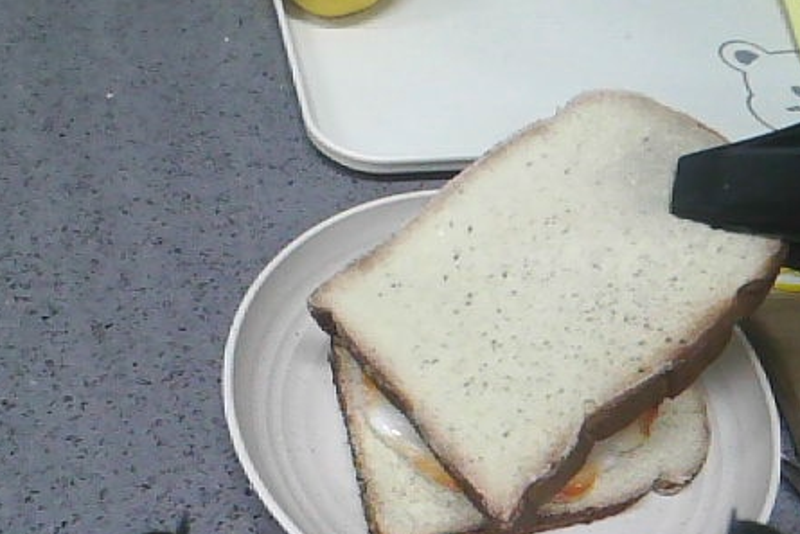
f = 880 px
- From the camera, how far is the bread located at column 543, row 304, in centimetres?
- About 27 cm.
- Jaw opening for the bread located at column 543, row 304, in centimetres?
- About 11 cm.
